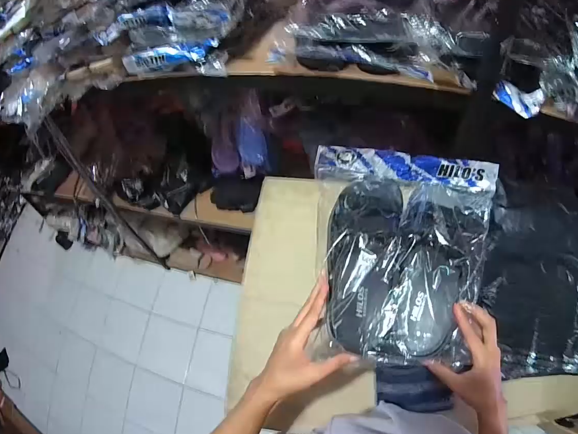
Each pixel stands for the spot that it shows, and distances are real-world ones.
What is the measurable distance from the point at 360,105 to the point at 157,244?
44.93 inches

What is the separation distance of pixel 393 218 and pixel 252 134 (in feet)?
2.20

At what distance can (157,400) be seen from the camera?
48.39 inches

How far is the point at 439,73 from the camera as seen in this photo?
1.467 feet

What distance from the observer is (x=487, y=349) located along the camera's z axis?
281 millimetres

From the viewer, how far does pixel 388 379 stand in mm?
442

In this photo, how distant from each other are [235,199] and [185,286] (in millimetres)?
765

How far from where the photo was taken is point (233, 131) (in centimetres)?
97.2

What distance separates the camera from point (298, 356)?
0.33 meters

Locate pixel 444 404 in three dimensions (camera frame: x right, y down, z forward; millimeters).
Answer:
(232, 305, 394)

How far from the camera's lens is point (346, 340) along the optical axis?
333 millimetres

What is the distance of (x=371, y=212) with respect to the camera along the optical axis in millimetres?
376

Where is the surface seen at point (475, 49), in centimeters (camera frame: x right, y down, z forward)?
(26.3, -24.8, 35.6)

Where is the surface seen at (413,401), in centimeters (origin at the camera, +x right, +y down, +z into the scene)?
(18.3, 29.7, 41.2)

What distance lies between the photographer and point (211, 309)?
4.779 ft
